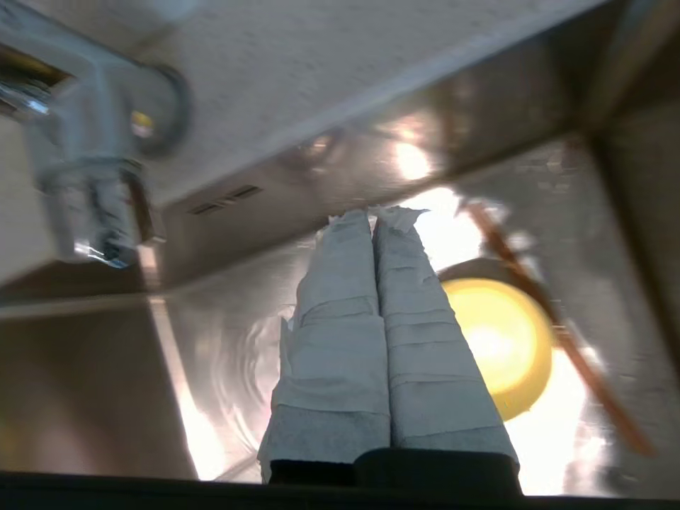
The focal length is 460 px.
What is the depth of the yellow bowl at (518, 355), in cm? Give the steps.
True size ≈ 10.7 cm
Edges: (484, 279), (537, 398)
Size in pixels = √((537 − 484)² + (398 − 279)²) = 130 px
Distance from the camera = focal length × true size ÷ size in pixels = 460 × 10.7 ÷ 130 = 37.9 cm
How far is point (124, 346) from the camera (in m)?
0.489
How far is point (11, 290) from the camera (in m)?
0.342
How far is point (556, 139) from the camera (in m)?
0.371
